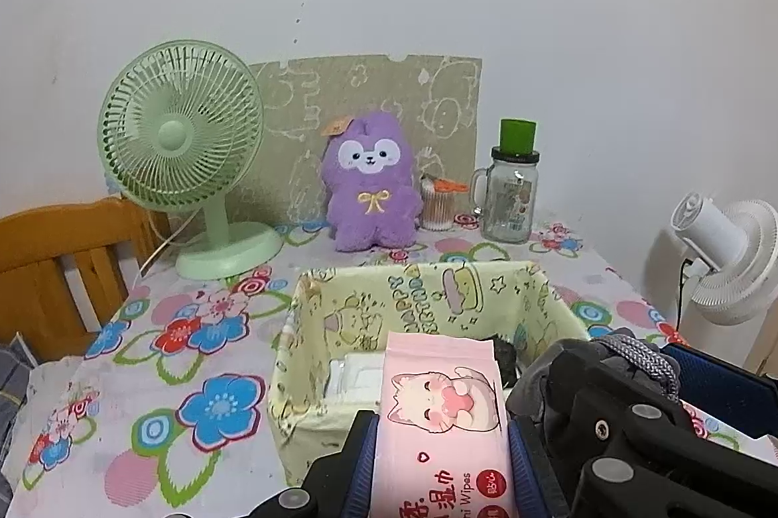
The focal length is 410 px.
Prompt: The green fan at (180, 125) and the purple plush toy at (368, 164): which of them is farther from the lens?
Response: purple plush toy

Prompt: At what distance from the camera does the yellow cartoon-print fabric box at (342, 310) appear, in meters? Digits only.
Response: 0.325

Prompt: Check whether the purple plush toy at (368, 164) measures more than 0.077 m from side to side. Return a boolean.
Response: true

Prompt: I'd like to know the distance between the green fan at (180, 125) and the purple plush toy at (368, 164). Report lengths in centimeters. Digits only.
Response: 27.2

